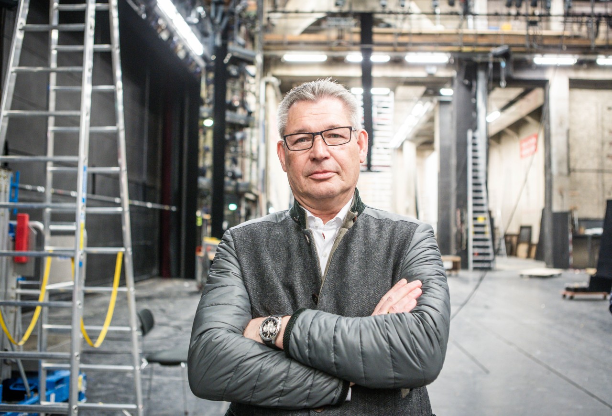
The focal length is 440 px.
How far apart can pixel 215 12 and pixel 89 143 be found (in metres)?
3.50

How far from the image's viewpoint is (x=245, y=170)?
31.9 feet

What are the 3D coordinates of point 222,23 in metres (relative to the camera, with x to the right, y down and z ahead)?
(-1.71, -3.76, 8.93)

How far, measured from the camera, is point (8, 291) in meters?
2.65

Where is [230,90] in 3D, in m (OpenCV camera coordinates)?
(-1.62, -2.51, 9.39)

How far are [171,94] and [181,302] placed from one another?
608cm

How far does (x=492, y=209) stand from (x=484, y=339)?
1542cm

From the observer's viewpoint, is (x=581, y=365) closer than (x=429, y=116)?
Yes

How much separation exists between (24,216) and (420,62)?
12186 millimetres

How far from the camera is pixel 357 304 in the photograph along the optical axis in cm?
126

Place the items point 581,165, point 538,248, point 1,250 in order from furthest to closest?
point 538,248
point 581,165
point 1,250

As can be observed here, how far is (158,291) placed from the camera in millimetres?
8766

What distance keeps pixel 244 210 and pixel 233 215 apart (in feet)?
1.04

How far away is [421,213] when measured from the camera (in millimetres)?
21422

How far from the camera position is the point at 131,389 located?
136 inches

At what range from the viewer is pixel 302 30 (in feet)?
47.5

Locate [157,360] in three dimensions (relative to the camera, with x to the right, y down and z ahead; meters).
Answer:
(-1.00, 1.02, 2.94)

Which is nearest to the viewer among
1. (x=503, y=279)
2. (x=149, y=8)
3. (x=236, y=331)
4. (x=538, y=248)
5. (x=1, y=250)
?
(x=236, y=331)

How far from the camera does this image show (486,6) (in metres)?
15.6

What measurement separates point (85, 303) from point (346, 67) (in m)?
9.47

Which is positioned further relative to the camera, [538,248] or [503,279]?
[538,248]

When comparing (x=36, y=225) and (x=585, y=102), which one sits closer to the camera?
(x=36, y=225)

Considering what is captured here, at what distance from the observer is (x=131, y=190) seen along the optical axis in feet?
30.8
